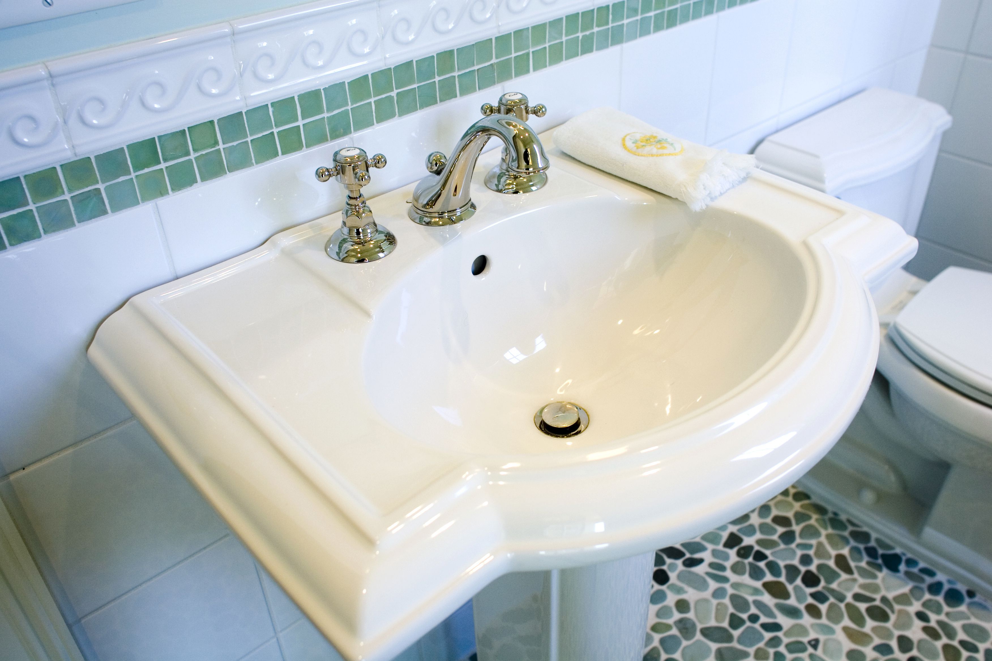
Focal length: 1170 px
Distance of the toilet tank lid at (854,141) from the lens?
Answer: 185 cm
Which object, point (687,37) or point (793,541), has more distance to the camera?
Answer: point (793,541)
Could you work out the distance between point (687,37) and the toilet tank lid at (854,141)?
Answer: 38 cm
what is distance of point (440,333) to the camera
Answer: 128 cm
What depth would a depth sensor at the camera report for point (490,419)?
Answer: 129 cm
